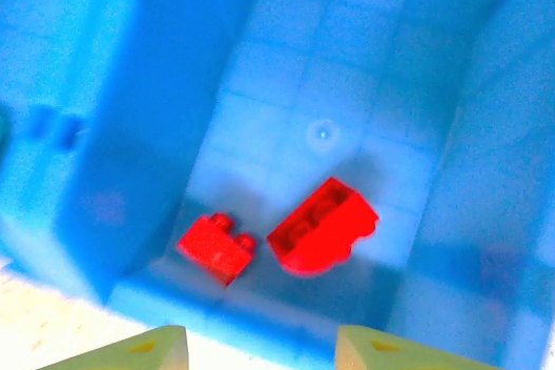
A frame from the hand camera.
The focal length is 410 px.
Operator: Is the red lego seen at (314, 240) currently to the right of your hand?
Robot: Yes
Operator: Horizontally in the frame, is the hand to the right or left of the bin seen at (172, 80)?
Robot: right
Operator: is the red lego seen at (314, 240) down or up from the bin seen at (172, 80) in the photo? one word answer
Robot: down
